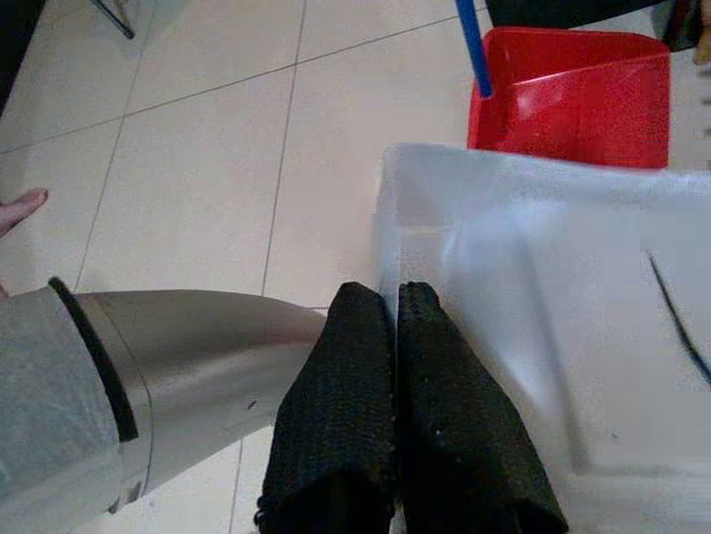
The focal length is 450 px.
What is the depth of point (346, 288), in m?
0.090
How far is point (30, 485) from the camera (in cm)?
15.3
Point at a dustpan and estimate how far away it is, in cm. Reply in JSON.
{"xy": [572, 94], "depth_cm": 68.7}
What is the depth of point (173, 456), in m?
0.207
